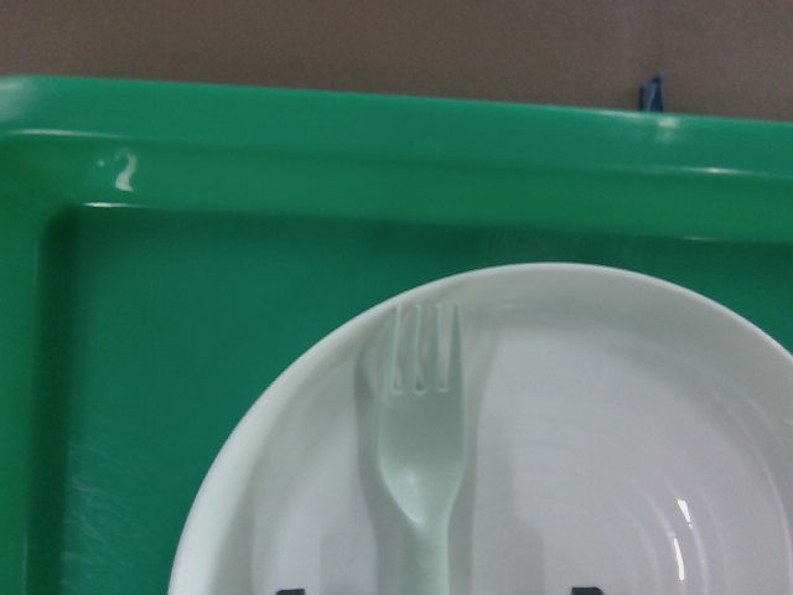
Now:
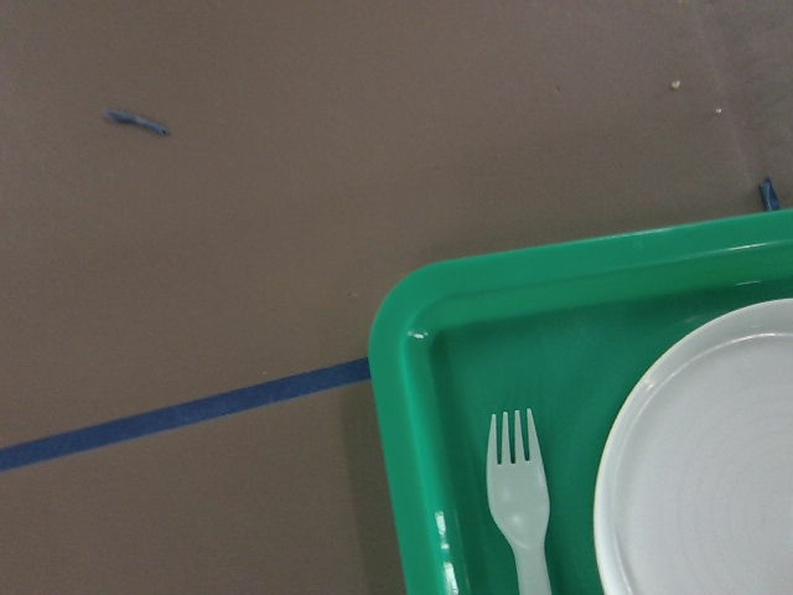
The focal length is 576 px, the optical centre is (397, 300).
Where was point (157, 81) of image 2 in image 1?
out of view
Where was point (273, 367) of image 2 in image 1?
out of view
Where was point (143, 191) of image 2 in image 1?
out of view
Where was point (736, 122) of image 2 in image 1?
out of view
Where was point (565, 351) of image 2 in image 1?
[265, 280]
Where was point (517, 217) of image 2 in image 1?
[250, 54]
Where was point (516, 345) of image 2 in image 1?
[188, 254]
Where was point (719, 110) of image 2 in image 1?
out of view
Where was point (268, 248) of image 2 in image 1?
out of view
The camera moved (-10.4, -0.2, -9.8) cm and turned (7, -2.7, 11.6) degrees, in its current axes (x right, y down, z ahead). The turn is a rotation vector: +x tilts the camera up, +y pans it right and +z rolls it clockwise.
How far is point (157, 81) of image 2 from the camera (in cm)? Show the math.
Match in image 1: out of view, so can't triangulate
Estimated depth ≈ 29.1 cm
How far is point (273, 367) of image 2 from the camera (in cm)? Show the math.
Match in image 1: out of view, so can't triangulate
Estimated depth ≈ 27.5 cm
